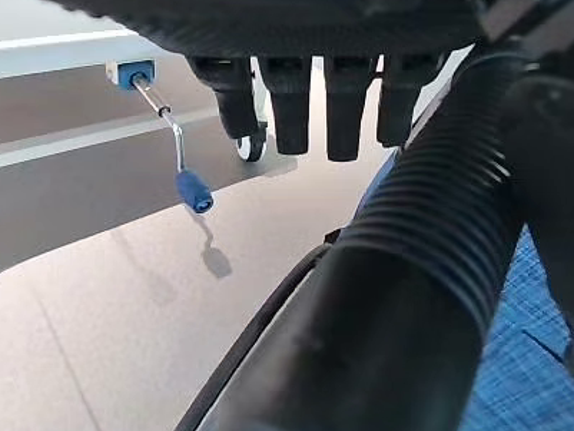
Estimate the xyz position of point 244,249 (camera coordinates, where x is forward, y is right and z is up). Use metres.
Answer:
(0.856, -0.082, -0.067)

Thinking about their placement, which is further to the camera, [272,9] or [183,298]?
[183,298]

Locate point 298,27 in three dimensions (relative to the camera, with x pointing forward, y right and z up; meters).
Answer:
(0.074, 0.002, 0.032)

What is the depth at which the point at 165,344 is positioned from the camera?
2.410 ft

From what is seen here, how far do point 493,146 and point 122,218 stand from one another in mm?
754

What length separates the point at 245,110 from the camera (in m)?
0.159

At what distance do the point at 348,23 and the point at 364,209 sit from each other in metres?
0.031

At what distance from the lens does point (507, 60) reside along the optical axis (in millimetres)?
76

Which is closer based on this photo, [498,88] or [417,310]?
[417,310]

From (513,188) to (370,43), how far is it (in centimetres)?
3.8

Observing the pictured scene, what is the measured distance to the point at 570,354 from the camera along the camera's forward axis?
0.078 metres

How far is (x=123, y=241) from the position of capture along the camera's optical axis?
74.8 centimetres

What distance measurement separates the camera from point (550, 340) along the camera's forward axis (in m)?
0.221

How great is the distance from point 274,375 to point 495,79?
0.065 metres

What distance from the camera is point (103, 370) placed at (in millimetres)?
680

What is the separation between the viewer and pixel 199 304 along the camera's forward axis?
30.76 inches

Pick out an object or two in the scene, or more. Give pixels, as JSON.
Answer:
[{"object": "blue-tipped crank", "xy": [192, 189]}]

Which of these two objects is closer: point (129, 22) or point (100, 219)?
point (129, 22)
